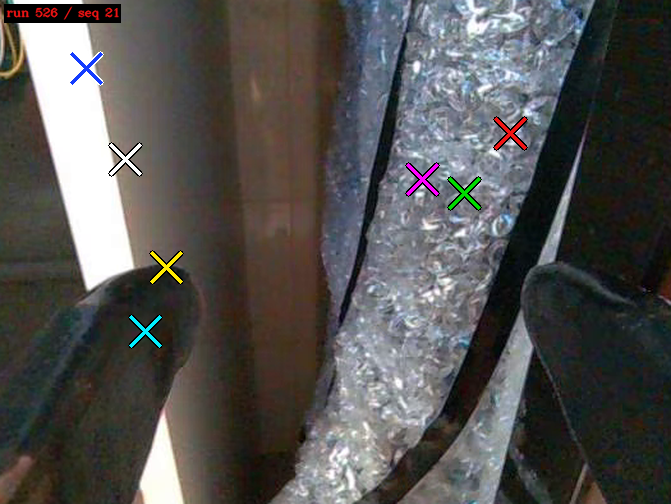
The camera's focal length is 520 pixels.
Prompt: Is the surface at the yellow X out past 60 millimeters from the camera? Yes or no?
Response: yes

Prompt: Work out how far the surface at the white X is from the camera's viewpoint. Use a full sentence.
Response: The surface at the white X lies at roughly 172 millimeters from the camera.

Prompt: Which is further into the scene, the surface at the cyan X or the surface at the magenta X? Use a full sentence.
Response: Between the surface at the cyan X and the surface at the magenta X, the one lying at greater depth is the surface at the magenta X.

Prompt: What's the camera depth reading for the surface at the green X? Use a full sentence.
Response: The z-distance from the camera to the surface at the green X is 135 millimeters.

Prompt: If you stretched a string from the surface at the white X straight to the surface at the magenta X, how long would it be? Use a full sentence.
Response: From the surface at the white X to the surface at the magenta X it is 100 millimeters.

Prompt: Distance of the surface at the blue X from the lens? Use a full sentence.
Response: From where the picture was taken, the surface at the blue X is about 144 millimeters away.

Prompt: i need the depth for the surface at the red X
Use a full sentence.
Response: Looking through the camera, the surface at the red X is about 125 millimeters away.

